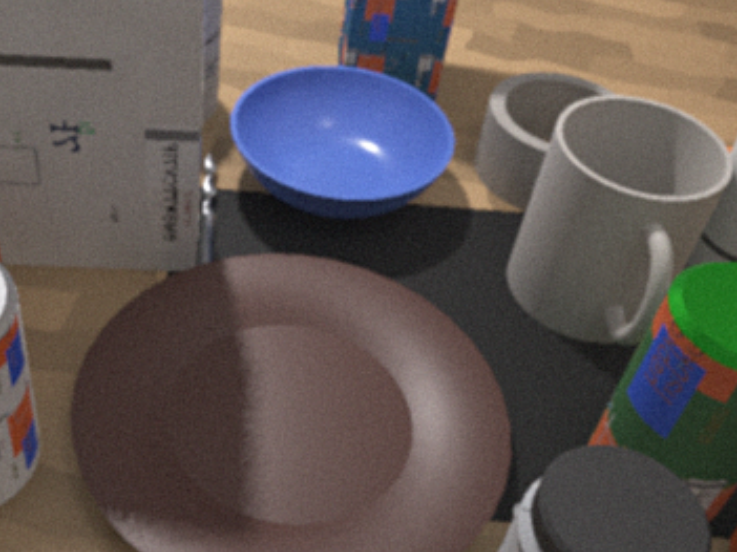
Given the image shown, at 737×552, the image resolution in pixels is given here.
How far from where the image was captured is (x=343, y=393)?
0.507 meters

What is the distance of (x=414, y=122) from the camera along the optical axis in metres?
0.650

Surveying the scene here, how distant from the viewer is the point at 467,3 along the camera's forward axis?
0.834 m

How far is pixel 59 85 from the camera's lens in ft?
1.517

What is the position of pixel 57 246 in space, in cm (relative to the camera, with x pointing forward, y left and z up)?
(53.5, 17.6, 1.7)

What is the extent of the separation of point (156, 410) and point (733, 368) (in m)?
0.262

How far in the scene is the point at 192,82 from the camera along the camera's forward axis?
0.470 m

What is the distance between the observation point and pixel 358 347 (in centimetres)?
53.1

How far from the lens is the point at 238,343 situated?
1.708 ft

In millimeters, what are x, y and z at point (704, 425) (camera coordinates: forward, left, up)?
(423, -139, -62)

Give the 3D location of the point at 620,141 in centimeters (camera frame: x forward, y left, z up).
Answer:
(57.7, -14.2, 7.7)

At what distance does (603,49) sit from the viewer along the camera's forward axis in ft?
2.646

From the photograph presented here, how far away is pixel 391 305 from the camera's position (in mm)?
547
